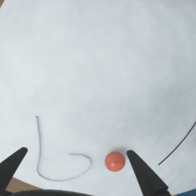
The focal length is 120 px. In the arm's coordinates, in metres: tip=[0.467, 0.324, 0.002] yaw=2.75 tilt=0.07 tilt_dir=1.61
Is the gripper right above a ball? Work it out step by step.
Ball: at (115, 161)
Where the gripper would land: (78, 122)
Error right in the picture: about 0.062 m
Error up in the picture: about -0.061 m
Picture right, in the arm's axes = (cos(yaw), sin(yaw)) = (cos(2.75), sin(2.75)) = (-0.924, 0.382)
Picture up, in the arm's axes = (-sin(yaw), cos(yaw)) = (-0.382, -0.924)
Move = error right * picture right + error up * picture up = 0.062 * (-0.924, 0.382) + (-0.061) * (-0.382, -0.924) = (-0.034, 0.080) m
Goal = tip + move = (0.467, 0.324) + (-0.034, 0.080) = (0.433, 0.404) m
Length of the move = sqrt((-0.034)^2 + 0.080^2) = 0.087 m
Lined up (within 0.02 m)? 0.087 >= 0.02, so no
